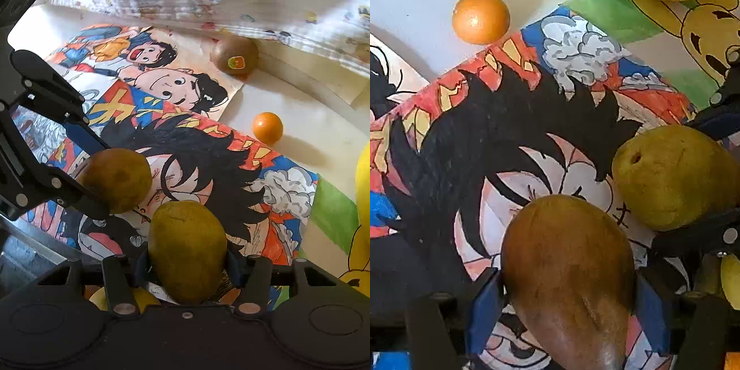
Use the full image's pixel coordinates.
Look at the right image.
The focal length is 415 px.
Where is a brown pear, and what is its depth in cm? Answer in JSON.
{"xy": [569, 282], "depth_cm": 13.5}
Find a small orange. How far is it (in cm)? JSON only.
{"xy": [480, 16], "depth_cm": 22.3}
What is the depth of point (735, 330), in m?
0.091
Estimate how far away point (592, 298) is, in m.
0.134
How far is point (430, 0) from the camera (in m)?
0.249
